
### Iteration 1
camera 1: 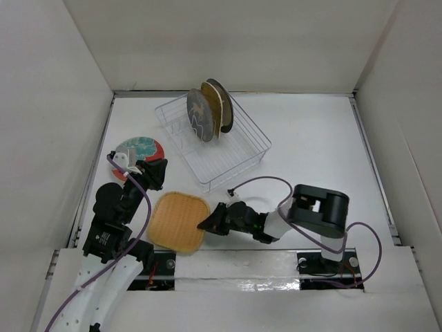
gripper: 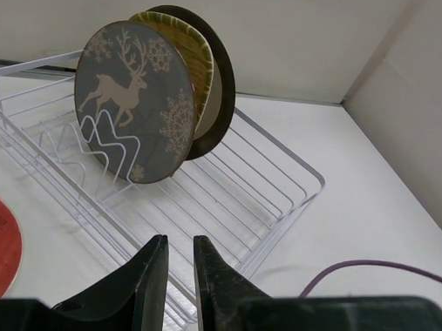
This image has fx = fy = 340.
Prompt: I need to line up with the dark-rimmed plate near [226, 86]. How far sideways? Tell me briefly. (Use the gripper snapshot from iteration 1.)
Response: About 0.052 m to the right, I think.

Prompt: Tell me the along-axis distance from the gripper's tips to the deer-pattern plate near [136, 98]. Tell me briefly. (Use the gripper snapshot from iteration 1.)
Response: 0.314 m forward.


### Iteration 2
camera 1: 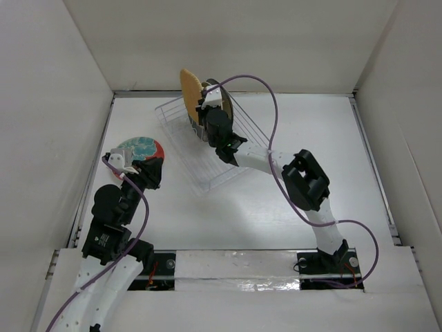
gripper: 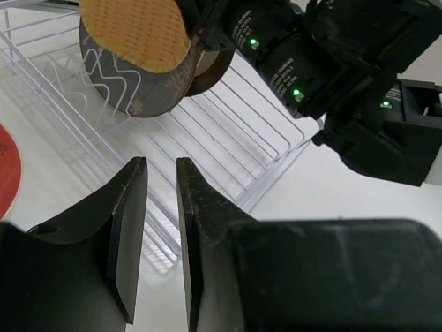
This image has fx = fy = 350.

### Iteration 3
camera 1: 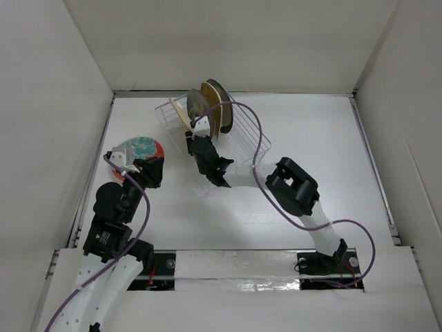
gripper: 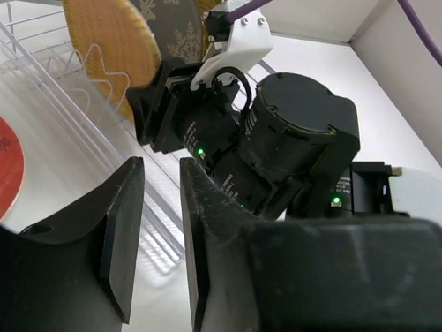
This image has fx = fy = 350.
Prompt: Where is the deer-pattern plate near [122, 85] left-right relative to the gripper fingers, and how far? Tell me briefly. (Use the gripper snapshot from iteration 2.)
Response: 0.069 m to the left or so.

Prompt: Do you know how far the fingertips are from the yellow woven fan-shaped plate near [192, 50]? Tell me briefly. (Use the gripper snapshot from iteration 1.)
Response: 0.353 m from the fingertips.

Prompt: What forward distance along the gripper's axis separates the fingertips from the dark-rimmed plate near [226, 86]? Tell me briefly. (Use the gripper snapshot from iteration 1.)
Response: The dark-rimmed plate near [226, 86]: 0.329 m.

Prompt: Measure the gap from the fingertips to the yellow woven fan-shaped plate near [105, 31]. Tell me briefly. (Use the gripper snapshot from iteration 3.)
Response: My estimate: 0.292 m.

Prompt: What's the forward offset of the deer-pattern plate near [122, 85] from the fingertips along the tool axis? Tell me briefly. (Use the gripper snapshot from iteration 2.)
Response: About 0.290 m.

